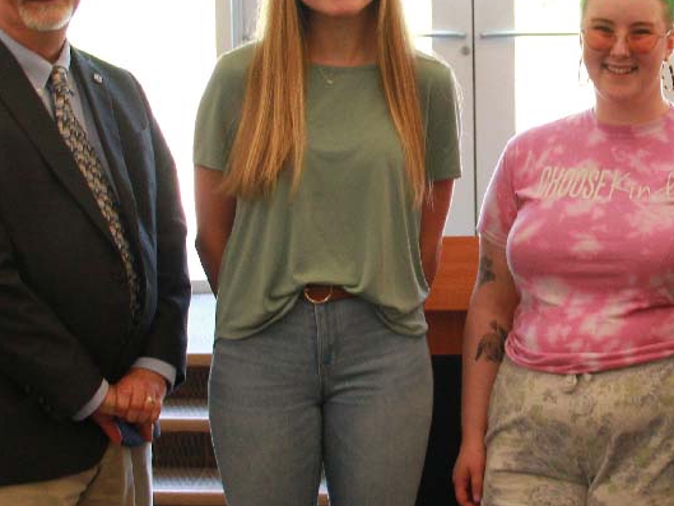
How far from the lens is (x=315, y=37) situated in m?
2.03

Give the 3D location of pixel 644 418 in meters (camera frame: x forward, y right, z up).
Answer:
(1.85, 0.45, -0.24)

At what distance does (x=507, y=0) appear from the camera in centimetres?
557

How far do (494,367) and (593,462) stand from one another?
0.81ft

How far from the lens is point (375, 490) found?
197cm

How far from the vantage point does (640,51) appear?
1.88 meters

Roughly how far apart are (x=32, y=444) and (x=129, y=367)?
0.19 metres

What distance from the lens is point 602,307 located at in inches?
74.0

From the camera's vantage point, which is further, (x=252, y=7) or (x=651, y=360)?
(x=252, y=7)

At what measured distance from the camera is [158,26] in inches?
232

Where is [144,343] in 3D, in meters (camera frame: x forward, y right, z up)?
(2.08, -0.30, -0.14)

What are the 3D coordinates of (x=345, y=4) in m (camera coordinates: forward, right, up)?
(1.95, 0.01, 0.38)

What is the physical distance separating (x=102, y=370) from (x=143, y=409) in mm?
86

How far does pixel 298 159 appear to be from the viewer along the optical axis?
194 centimetres

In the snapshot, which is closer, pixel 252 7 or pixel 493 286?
pixel 493 286

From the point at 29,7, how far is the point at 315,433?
77 cm

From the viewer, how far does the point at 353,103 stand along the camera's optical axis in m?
2.00

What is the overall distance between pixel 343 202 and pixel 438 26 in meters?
3.78

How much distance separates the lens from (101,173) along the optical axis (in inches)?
79.4

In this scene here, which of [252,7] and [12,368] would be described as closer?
[12,368]

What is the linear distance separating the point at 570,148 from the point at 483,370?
382mm
